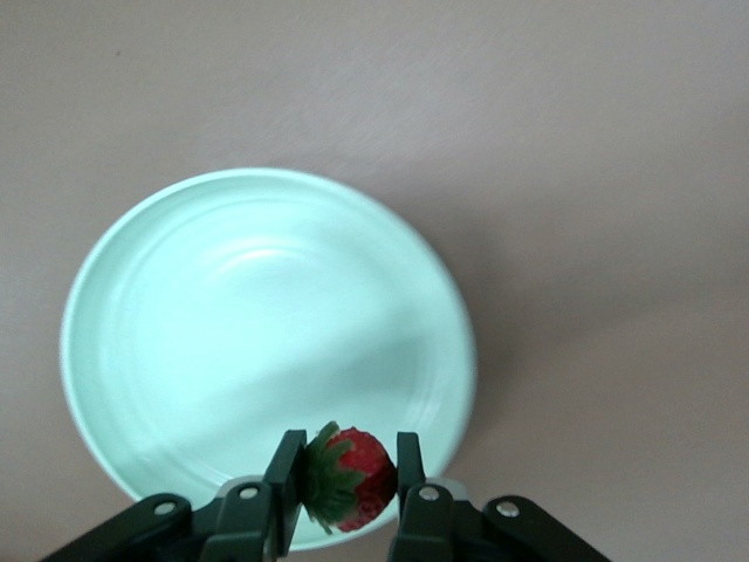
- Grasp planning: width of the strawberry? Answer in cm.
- Looks like 3.0 cm.
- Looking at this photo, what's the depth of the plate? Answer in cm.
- Approximately 22.9 cm.
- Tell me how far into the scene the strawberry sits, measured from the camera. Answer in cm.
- It's about 13.1 cm away.
